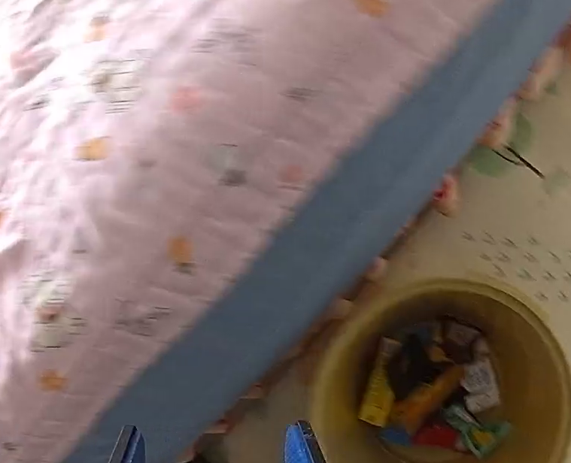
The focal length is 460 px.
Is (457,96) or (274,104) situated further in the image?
(457,96)

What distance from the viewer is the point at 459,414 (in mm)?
594

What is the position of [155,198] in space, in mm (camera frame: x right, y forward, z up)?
(-74, 260, 21)

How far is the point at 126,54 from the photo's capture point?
0.281m

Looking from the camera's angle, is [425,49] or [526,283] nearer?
[425,49]

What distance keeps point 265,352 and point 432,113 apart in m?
0.286

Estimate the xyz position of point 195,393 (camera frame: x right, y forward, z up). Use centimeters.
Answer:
(-8.3, 41.1, -15.3)

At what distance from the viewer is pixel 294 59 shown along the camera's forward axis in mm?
255

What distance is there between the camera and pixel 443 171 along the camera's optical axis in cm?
48.0

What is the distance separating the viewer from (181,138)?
0.847ft

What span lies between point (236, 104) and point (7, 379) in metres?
0.238

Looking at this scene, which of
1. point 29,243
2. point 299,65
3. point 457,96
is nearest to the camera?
point 299,65

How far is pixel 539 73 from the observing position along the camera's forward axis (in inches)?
21.56

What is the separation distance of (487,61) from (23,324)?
0.434m

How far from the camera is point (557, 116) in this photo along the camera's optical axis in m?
0.693

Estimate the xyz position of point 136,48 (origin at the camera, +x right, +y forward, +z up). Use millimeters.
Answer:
(-92, 279, 125)

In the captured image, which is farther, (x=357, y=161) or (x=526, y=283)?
(x=526, y=283)

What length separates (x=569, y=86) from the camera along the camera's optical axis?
27.40 inches

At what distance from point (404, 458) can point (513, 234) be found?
387 millimetres

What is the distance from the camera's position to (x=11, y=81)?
1.054 ft

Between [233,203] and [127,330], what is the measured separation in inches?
4.07

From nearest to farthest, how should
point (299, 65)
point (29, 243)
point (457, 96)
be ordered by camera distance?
point (299, 65) < point (29, 243) < point (457, 96)

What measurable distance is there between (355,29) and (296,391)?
0.603 m
